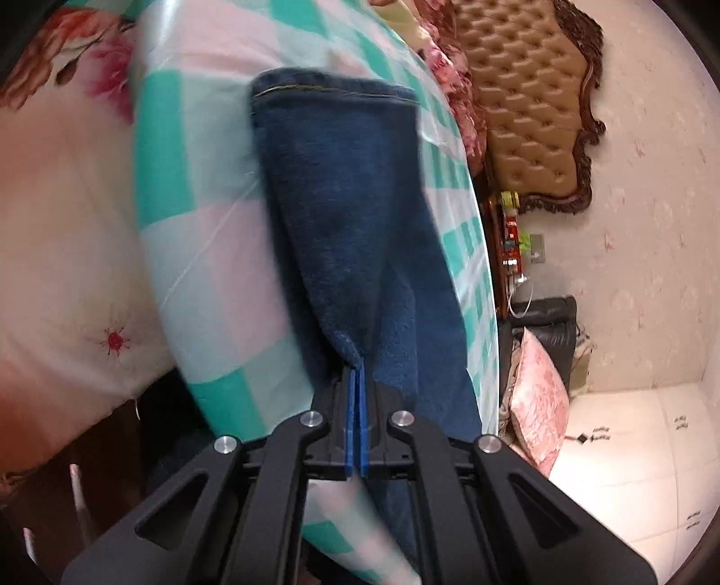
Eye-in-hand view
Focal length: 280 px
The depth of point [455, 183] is 432 millimetres.
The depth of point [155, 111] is 64 millimetres.
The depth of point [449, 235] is 356 millimetres.
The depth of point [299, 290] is 131 millimetres.
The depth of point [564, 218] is 1217 millimetres.
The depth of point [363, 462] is 65 millimetres.
